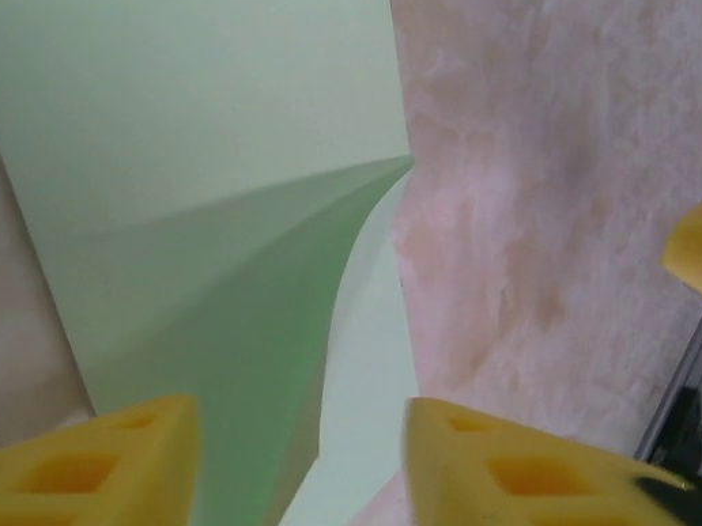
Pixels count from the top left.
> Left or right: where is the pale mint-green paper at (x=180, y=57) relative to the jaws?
left
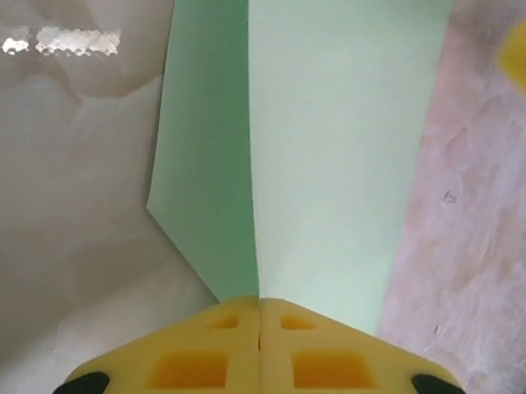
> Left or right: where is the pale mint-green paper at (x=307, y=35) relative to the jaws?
right
